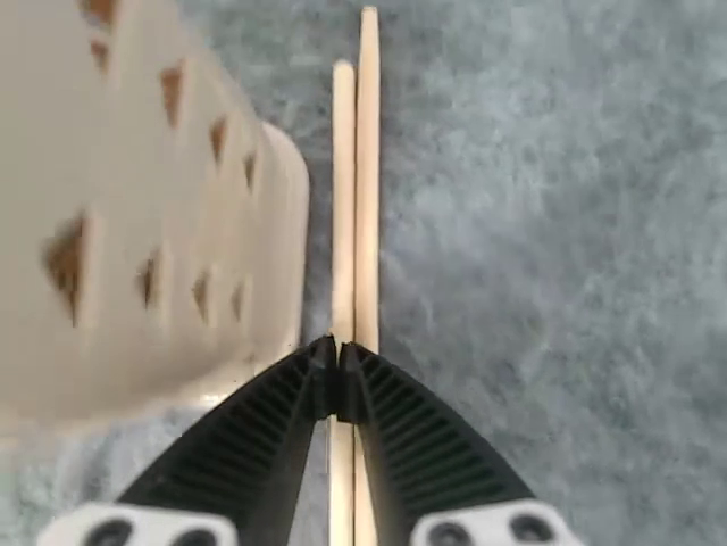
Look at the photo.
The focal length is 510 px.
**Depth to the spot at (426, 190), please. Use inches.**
5.3 inches

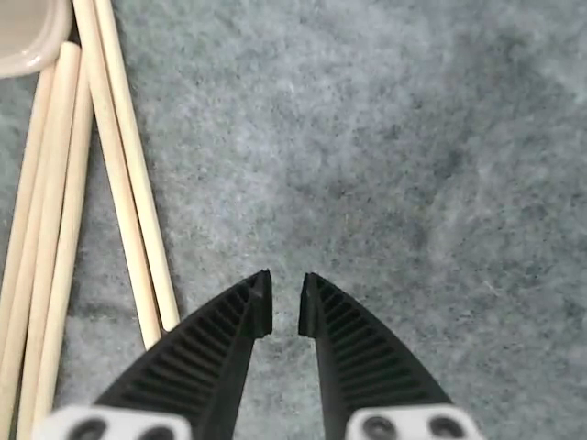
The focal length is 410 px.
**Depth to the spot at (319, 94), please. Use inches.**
5.3 inches

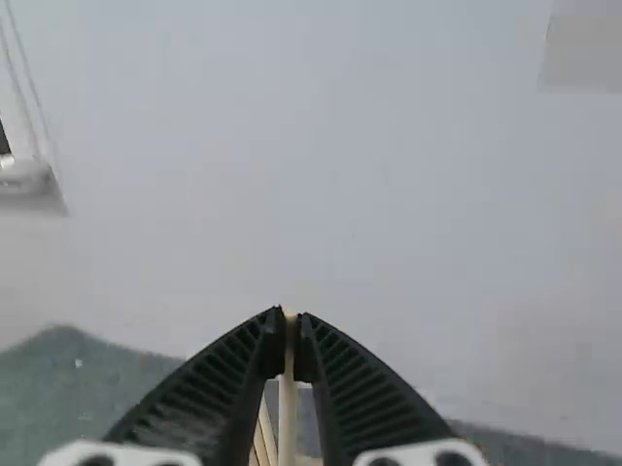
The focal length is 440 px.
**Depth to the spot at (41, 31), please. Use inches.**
18.0 inches

